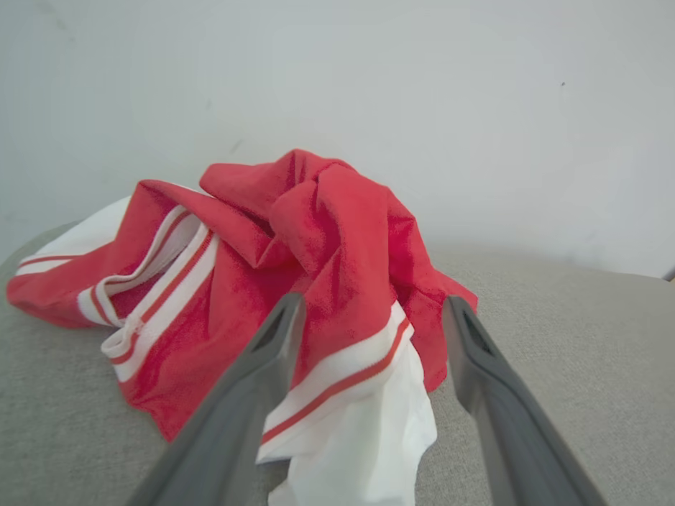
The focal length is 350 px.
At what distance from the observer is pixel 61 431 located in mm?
153

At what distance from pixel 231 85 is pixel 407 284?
30.8cm

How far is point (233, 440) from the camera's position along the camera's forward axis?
0.063 meters

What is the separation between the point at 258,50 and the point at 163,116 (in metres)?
0.113

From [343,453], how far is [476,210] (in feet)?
1.670

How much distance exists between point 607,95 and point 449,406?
520 millimetres

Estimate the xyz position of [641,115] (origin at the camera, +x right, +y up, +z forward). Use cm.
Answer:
(47.3, 21.9, 49.8)

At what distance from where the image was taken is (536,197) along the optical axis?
1.838ft

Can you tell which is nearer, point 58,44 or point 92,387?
point 92,387

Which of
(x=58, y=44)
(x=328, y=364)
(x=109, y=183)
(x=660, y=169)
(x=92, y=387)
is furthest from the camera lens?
(x=660, y=169)

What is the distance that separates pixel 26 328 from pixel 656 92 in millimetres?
757

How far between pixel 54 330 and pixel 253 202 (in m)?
0.130

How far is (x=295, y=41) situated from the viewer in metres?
0.350

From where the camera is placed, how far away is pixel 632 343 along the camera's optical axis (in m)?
0.324

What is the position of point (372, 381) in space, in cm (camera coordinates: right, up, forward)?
(1.1, -4.2, 11.1)

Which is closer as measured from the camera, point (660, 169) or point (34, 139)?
point (34, 139)

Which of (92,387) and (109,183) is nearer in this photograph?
(92,387)

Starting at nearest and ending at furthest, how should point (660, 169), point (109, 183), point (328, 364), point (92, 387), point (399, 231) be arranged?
point (328, 364) → point (399, 231) → point (92, 387) → point (109, 183) → point (660, 169)

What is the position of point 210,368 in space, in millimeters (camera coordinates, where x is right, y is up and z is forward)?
(-54, -49, 150)

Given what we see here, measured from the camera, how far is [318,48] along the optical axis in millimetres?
358

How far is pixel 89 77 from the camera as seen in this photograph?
0.335m

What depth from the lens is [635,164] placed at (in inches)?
22.25

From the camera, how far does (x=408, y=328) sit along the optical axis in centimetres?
13.9
